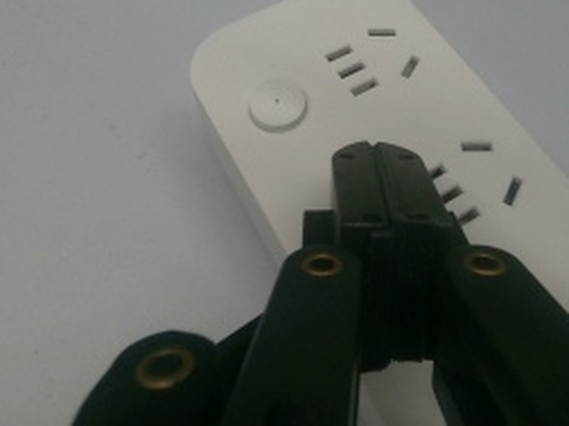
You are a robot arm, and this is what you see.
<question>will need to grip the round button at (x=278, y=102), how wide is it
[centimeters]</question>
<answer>1.4 cm</answer>
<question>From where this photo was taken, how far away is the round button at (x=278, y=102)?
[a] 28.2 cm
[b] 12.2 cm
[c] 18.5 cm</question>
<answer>[b]</answer>
